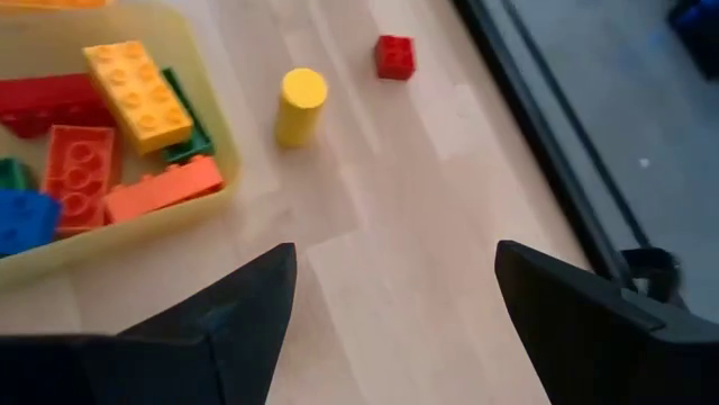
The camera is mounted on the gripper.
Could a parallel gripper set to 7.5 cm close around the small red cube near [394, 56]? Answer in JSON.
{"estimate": true}

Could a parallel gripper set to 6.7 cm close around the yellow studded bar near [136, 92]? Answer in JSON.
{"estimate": true}

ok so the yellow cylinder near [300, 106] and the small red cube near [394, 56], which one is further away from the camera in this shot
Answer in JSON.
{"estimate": "small red cube"}

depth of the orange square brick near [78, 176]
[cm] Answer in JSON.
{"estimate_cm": 21.4}

